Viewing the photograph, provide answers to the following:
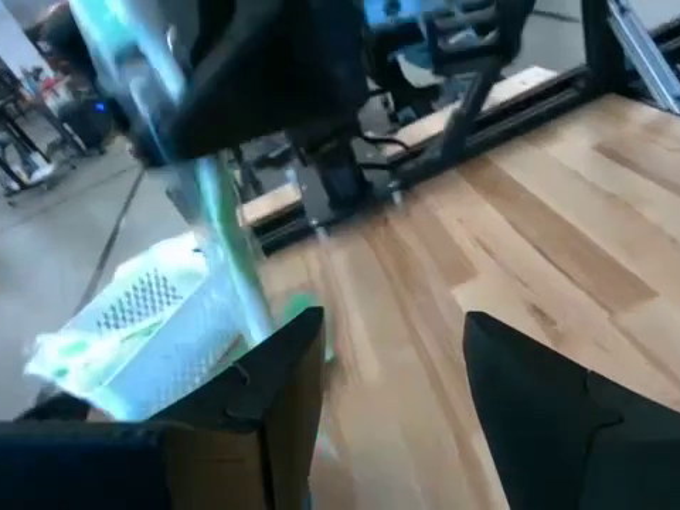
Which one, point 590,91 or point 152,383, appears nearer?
point 152,383

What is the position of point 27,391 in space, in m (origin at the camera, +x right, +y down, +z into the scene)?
(-1.570, 0.688, 2.333)

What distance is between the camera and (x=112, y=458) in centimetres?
3.4

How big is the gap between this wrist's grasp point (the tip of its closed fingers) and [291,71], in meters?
0.094

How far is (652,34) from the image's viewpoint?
23.38 inches

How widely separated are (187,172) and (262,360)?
74 mm

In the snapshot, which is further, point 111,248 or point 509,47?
point 111,248

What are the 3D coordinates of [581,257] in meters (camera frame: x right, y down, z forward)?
(0.212, 0.002, 0.394)

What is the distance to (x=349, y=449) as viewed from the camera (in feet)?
1.131

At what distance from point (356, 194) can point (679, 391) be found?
401 millimetres

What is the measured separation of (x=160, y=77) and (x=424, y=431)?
0.293 metres

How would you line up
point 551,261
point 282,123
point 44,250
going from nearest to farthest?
point 282,123 → point 551,261 → point 44,250

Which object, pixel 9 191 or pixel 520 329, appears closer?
pixel 520 329

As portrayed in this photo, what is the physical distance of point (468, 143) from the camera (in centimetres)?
58.9

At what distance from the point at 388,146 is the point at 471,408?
0.440 metres

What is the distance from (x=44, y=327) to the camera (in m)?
2.801

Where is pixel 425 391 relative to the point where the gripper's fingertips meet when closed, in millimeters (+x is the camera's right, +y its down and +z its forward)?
(53, 87, 247)

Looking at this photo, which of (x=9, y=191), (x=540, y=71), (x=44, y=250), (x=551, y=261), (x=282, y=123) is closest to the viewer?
(x=282, y=123)

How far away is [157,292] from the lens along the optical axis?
22.08 inches

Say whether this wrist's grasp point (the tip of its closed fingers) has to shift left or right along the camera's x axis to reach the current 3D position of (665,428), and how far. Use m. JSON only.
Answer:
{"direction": "right", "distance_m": 0.027}

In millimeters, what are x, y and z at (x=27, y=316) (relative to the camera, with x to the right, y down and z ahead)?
(-2030, 401, 3024)

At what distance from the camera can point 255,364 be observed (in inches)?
2.98

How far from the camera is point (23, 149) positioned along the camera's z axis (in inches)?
197.28

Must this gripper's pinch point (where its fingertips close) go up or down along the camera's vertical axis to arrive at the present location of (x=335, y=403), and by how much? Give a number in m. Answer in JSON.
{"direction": "down", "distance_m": 0.104}

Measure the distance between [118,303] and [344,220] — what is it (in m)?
0.288

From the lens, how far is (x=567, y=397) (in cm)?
6.4

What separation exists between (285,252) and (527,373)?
538mm
